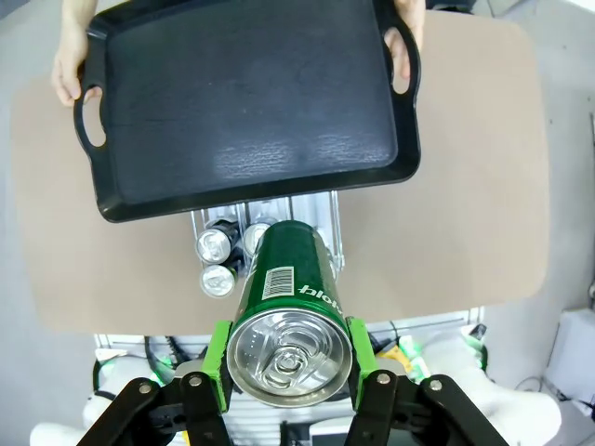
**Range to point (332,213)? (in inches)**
Roughly 23.1 inches from the viewpoint.

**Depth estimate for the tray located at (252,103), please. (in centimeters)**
Estimated at 37.1 centimeters.

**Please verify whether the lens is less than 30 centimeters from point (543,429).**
no

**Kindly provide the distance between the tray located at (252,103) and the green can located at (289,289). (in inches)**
roughly 11.9 inches

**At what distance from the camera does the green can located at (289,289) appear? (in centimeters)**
Maybe 12.8 centimeters.

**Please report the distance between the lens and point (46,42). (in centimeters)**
Point (46,42) sits about 130.6 centimeters away.

